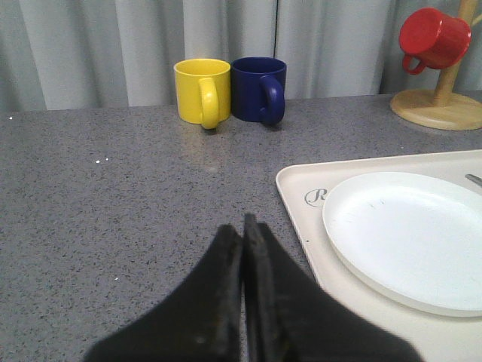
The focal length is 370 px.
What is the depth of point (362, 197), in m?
0.411
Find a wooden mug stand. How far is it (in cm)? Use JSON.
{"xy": [439, 108], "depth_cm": 60.7}
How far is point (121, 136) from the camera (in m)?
0.549
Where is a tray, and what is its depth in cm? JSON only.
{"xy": [442, 338], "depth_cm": 27.5}
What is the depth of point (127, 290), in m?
0.311
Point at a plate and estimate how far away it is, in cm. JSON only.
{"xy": [405, 230], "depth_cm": 37.1}
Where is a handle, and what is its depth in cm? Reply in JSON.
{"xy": [272, 113], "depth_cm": 54.6}
